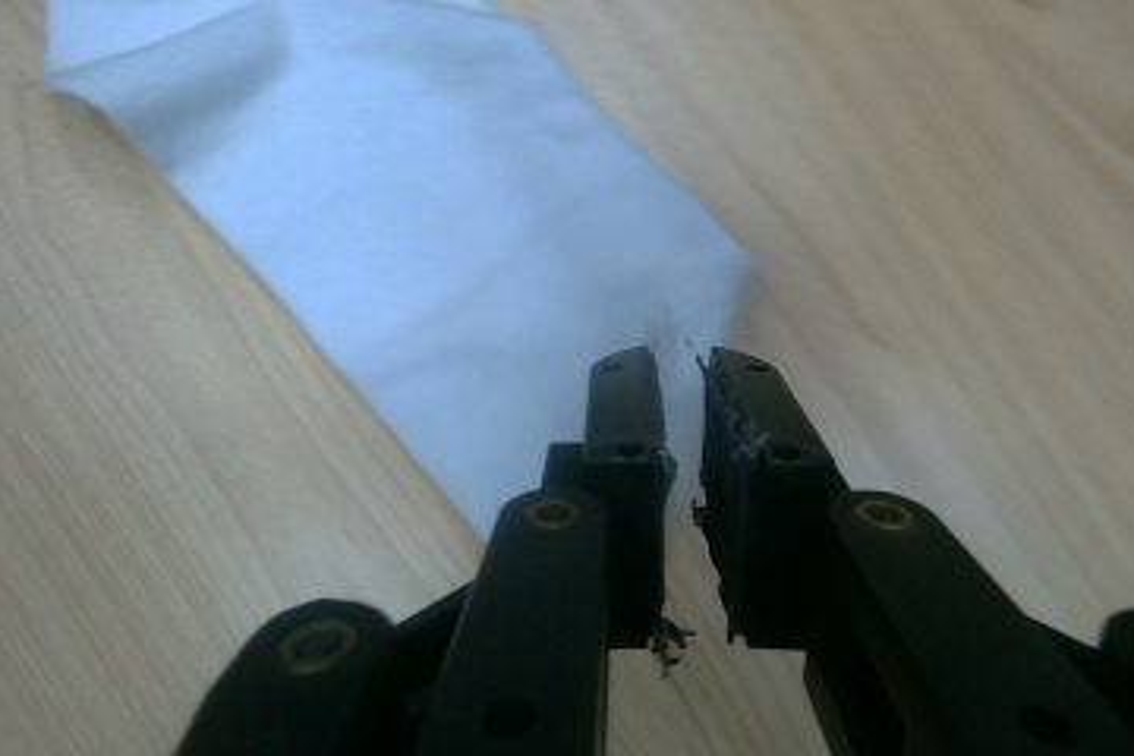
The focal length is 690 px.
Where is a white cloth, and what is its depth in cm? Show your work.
Position in the image: (376, 133)
Edges: (296, 313), (557, 61)
Size in the image = √((557 − 296)² + (313 − 61)²) = 363 px
Real size ≈ 8.2 cm
Distance = focal length × real size / size in the image = 690 × 8.2 / 363 = 15.6 cm
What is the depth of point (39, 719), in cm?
13.1
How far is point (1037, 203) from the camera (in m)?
0.173
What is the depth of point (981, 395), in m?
0.165
